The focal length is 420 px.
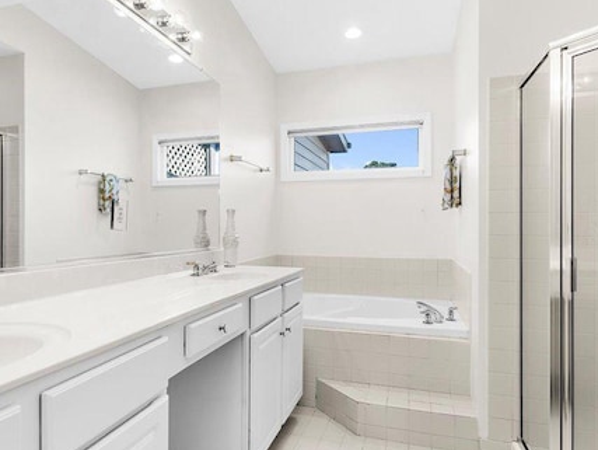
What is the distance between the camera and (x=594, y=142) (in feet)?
6.10

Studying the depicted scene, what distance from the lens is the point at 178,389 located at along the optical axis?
1.73 meters

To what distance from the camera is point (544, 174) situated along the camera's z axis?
1966mm

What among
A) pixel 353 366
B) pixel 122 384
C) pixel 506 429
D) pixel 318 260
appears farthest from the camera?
pixel 318 260

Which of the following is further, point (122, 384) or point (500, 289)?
point (500, 289)

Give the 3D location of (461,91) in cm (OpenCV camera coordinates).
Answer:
(110, -91, 297)

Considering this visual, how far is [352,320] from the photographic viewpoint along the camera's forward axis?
2693 mm

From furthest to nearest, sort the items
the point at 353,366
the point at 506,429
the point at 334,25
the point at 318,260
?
the point at 318,260
the point at 334,25
the point at 353,366
the point at 506,429

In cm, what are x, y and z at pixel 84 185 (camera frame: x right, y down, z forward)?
(-83, -15, 156)

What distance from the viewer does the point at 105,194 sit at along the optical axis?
1.68 metres

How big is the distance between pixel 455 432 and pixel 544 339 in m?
0.66

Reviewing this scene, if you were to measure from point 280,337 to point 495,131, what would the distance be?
4.92 feet

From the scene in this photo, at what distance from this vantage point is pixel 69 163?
4.84 feet

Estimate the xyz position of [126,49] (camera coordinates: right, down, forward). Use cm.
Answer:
(-76, -77, 180)

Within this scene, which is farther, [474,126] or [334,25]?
[334,25]

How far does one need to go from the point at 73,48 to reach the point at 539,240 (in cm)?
215

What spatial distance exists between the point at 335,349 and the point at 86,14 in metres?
2.21

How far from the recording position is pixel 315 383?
8.74 feet

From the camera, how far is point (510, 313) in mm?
2155

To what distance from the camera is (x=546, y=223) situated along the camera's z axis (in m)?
1.97

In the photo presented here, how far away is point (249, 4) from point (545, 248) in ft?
7.85

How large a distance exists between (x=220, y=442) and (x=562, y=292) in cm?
150

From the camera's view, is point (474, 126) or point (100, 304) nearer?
point (100, 304)
